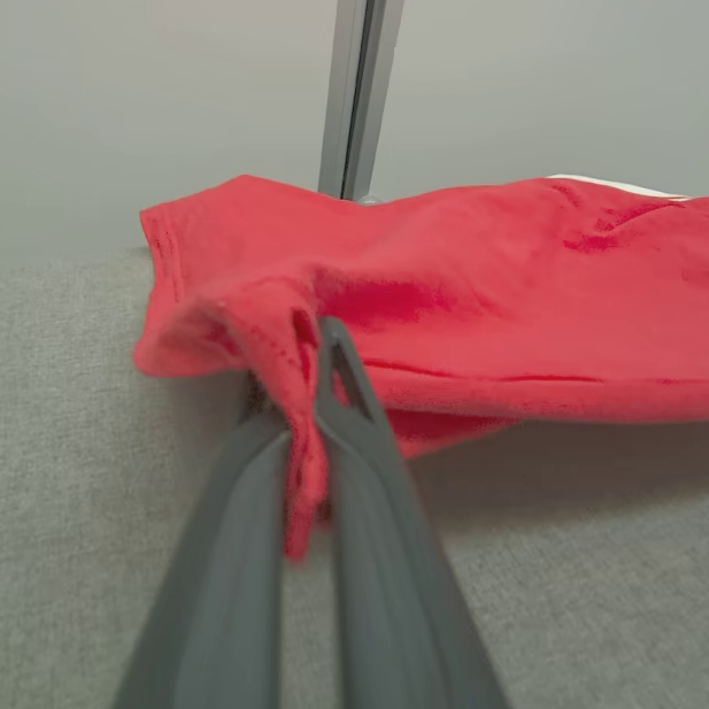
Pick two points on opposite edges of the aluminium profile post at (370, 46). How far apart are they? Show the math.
Real span ≈ 6.2 cm
Endpoints: (333, 40), (393, 51)
Apparent span = √((393 − 333)² + (51 − 40)²) = 61 px
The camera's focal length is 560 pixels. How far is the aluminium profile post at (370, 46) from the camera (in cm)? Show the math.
Depth = focal length × real span ÷ apparent span = 560 × 6.2 ÷ 61 = 56.9 cm
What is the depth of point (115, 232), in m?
0.58
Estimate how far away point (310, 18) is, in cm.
51.4
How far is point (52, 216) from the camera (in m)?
0.55
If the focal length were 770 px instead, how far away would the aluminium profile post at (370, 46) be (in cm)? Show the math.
Depth = focal length × real span ÷ apparent span = 770 × 6.2 ÷ 61 = 78.3 cm
